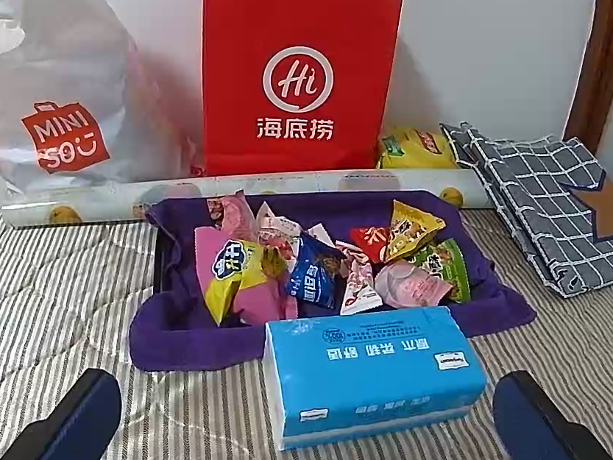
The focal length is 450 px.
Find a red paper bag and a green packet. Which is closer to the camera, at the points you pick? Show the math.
Red paper bag: at (296, 57), depth: about 49.6 cm
Green packet: at (444, 260), depth: about 43.2 cm
Comparison: 43.2 < 49.6
Closer: green packet
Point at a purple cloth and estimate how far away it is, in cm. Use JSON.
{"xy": [174, 333], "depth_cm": 34.4}
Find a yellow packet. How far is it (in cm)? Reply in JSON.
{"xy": [415, 227], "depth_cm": 44.7}
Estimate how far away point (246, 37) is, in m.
0.471
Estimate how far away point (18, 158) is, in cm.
46.0
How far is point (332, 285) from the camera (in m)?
0.425
